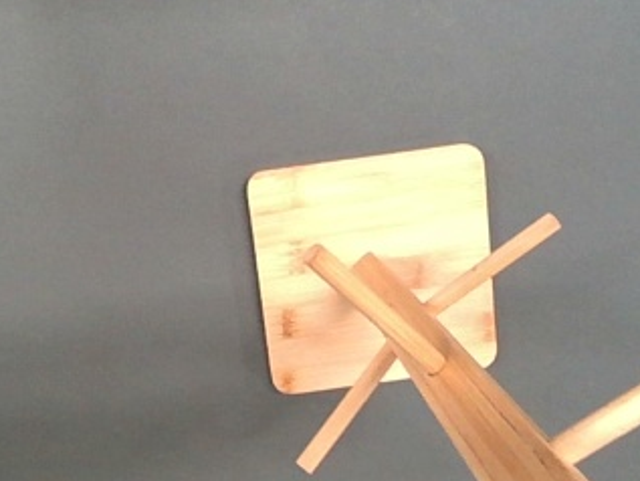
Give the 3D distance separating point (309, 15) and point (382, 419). approximately 11.5 inches
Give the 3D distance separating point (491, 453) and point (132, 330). approximately 13.4 inches
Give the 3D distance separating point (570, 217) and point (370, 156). approximately 6.0 inches
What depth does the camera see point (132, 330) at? approximately 21.6 inches
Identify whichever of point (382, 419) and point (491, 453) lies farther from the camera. point (382, 419)
